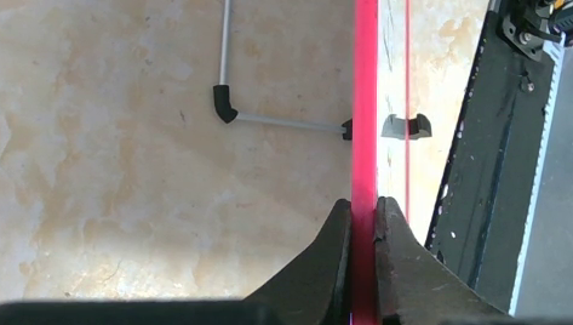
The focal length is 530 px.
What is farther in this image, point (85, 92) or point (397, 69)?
point (397, 69)

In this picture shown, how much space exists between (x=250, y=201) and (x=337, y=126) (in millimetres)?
93

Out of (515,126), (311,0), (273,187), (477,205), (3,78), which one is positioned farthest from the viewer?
(515,126)

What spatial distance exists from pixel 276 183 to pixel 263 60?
0.294 feet

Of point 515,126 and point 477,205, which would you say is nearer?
point 477,205

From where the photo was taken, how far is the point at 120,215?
12.88 inches

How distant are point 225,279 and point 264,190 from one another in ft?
0.211

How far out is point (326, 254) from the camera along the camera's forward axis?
109 mm

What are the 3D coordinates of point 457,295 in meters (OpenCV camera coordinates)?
(0.028, 0.021, 0.082)

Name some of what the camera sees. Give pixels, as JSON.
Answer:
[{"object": "thin wire stand", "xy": [227, 23]}]

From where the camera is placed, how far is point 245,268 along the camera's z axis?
361 millimetres

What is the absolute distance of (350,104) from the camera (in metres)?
0.418

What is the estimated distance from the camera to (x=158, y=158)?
0.341m

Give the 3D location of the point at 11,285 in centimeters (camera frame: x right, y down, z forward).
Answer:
(-14.1, 6.4, 29.8)

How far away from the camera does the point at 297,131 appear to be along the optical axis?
391 millimetres

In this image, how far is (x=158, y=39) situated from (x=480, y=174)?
12.36 inches

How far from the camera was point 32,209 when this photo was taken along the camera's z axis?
306mm

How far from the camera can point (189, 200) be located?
34.8 centimetres
